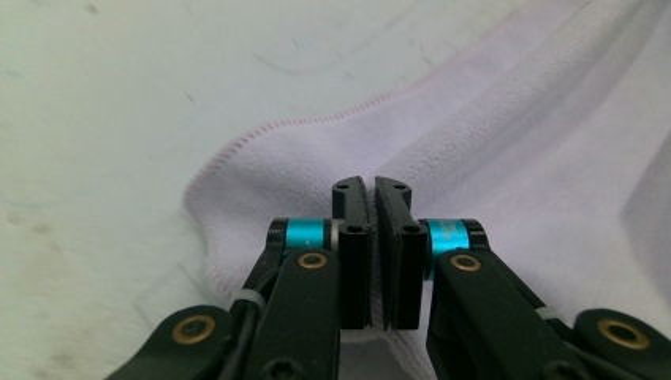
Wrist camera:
As seen in the photo, which lies farther from the camera: point <542, 159> or point <586, 231>?
(1) point <542, 159>
(2) point <586, 231>
1

Is point <184, 68> located more distant from the camera compared to point <398, 129>?
(1) No
(2) Yes
2

Please report how much more distance separates the camera from point <497, 89> than from point <575, 233>.
(1) 0.07 metres
(2) 0.04 metres
2

How far back from the lens is point <18, 130>?
(1) 0.23 metres
(2) 0.16 metres
2

Please estimate how far point <18, 130> lies from point <184, 68>.
(1) 0.08 metres
(2) 0.04 metres
(3) 0.16 metres
1

